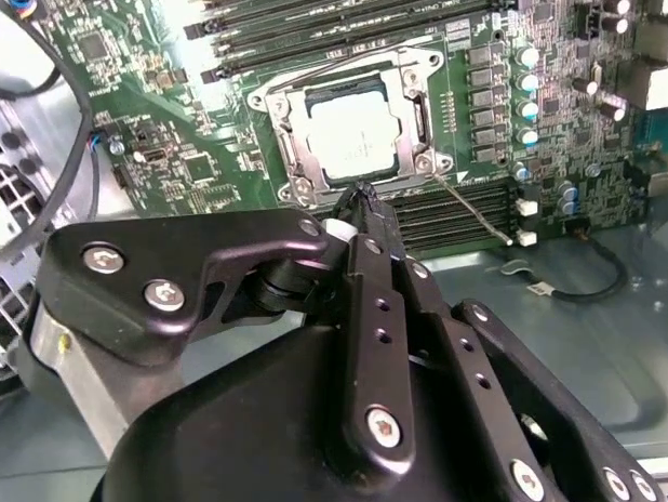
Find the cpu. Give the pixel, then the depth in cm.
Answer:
[355, 136], 23.0 cm

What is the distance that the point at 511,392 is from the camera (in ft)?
0.343

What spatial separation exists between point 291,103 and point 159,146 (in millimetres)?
83

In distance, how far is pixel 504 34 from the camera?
0.680ft

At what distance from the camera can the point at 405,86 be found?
0.714 ft

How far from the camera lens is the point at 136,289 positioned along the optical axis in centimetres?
7.2

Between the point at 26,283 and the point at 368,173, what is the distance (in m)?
0.214

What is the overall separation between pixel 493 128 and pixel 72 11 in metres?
0.223

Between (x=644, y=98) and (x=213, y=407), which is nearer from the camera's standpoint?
(x=213, y=407)

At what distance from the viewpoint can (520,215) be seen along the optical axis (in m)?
0.245

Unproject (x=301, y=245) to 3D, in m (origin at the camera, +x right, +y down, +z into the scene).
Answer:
(-0.008, -0.002, 0.108)

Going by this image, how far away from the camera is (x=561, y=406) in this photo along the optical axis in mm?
96

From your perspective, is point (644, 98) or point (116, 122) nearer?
point (644, 98)

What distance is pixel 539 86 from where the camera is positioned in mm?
219

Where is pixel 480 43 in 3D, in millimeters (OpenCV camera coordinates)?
(73, -103, 210)

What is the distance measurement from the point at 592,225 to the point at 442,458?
9.47 inches

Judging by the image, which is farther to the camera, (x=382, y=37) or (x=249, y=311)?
(x=382, y=37)

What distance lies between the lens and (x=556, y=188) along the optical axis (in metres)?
0.249
